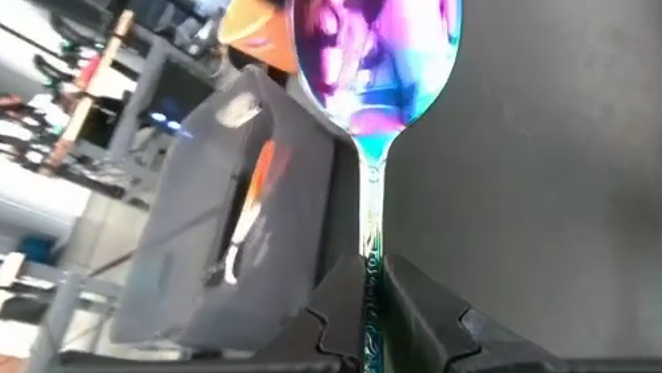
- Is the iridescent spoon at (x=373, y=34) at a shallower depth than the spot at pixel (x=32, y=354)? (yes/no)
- yes
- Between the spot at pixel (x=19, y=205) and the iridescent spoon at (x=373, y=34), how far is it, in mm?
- The actual distance between the iridescent spoon at (x=373, y=34) and the spot at pixel (x=19, y=205) is close to 5086 millimeters.
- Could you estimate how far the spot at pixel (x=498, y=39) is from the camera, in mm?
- The estimated depth of the spot at pixel (x=498, y=39) from the camera is 255 millimeters.
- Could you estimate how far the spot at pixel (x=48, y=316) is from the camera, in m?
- Along the camera's viewing axis, the spot at pixel (x=48, y=316) is 2.407 meters out.
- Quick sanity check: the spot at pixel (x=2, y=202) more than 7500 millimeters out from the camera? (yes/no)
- no
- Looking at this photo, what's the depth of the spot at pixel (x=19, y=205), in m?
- From where the picture was taken, the spot at pixel (x=19, y=205) is about 4.178 meters away.
